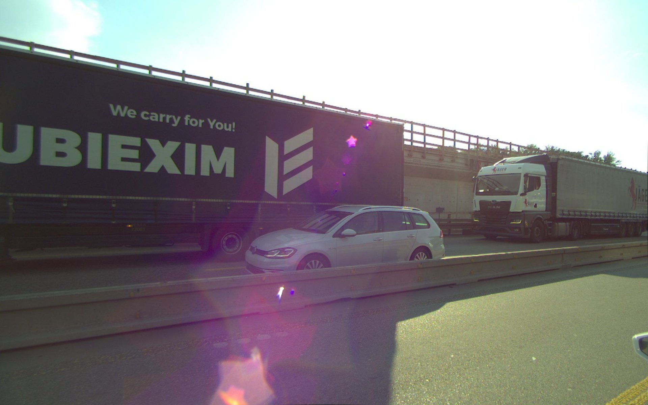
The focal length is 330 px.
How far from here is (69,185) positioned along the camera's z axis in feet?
21.3

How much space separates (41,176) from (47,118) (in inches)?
42.1

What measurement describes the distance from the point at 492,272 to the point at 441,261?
1624mm

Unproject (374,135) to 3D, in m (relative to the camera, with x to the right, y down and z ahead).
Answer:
(1.47, -2.07, 10.26)

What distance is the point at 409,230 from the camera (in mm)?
7058

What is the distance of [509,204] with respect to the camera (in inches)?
587

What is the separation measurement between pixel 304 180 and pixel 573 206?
1553cm

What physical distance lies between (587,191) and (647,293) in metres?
14.4

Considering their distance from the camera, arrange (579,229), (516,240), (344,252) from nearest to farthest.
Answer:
1. (344,252)
2. (516,240)
3. (579,229)

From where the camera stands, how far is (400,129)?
429 inches

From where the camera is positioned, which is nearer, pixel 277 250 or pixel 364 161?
pixel 277 250

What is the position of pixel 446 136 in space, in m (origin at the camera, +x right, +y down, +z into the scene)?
(7.75, -4.25, 21.54)

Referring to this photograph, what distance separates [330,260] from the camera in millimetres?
6004

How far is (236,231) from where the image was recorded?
834 cm

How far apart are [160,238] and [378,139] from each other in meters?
6.65

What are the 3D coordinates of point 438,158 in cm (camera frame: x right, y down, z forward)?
(714, -288, 2121)

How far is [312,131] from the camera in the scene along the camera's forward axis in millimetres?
9184

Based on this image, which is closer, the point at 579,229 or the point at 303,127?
the point at 303,127

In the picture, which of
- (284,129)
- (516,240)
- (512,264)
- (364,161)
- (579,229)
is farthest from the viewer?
(579,229)

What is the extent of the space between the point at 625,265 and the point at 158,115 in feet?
40.6

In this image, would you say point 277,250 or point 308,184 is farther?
point 308,184

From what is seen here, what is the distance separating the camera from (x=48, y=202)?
6.33 meters

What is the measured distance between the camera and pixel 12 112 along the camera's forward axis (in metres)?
6.04
